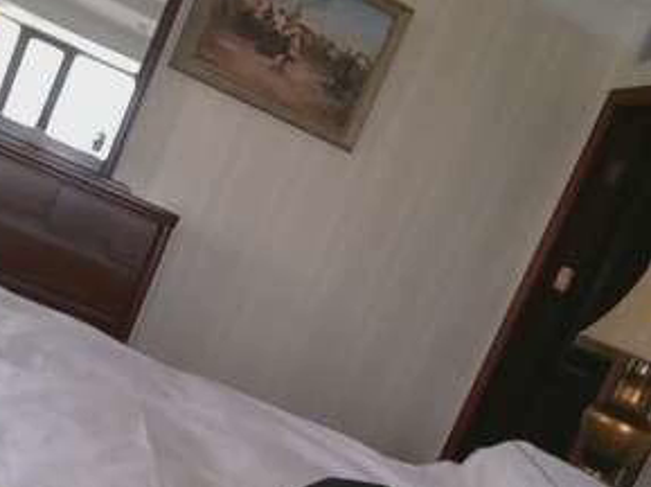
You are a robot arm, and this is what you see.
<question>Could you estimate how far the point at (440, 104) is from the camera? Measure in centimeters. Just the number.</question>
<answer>379.6</answer>
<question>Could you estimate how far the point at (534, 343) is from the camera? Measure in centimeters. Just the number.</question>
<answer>382.9</answer>
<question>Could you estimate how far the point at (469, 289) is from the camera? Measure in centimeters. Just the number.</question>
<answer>391.0</answer>
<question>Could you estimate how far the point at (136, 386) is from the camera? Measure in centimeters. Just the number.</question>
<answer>123.8</answer>
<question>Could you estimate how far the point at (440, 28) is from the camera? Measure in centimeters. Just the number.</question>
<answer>376.8</answer>
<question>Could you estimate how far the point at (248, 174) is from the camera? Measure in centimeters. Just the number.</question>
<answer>358.0</answer>
